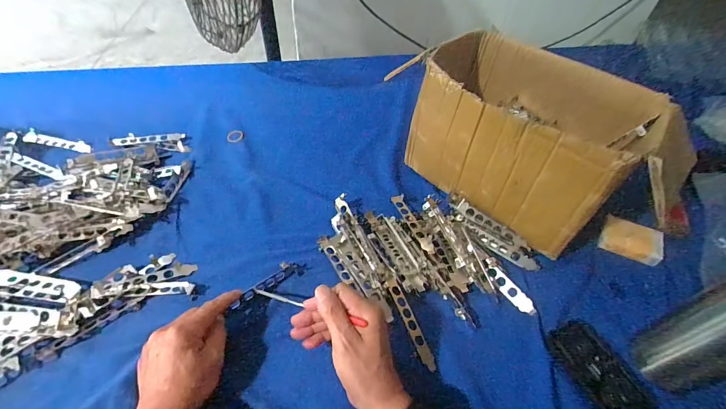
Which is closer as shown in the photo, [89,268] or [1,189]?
[89,268]

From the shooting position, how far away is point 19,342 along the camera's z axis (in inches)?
15.64

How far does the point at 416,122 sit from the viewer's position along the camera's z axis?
1.808 ft

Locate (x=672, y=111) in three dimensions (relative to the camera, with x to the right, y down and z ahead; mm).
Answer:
(383, -115, 434)

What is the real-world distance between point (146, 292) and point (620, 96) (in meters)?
0.691

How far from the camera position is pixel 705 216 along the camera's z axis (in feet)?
1.837

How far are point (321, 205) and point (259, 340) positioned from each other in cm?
22.0

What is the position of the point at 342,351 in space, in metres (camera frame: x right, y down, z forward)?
(-0.020, 0.139, 0.332)

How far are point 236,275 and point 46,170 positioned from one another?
1.325 feet

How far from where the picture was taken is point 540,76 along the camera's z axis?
56.6cm

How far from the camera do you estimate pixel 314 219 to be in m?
0.538

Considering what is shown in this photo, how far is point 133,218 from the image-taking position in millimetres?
509

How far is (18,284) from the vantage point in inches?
17.39

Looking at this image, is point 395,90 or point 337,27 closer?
point 395,90

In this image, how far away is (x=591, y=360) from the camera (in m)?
0.402

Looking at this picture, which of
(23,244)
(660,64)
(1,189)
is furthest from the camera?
(660,64)

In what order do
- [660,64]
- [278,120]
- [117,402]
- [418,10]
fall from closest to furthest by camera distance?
[117,402] → [278,120] → [660,64] → [418,10]

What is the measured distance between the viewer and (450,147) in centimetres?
51.7

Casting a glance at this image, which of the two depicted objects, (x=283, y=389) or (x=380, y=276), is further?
(x=380, y=276)

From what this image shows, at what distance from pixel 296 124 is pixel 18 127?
521 millimetres

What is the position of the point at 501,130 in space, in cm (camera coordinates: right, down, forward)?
(17.5, -9.3, 44.4)

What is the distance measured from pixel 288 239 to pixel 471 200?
0.288m

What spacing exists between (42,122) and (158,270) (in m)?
0.481
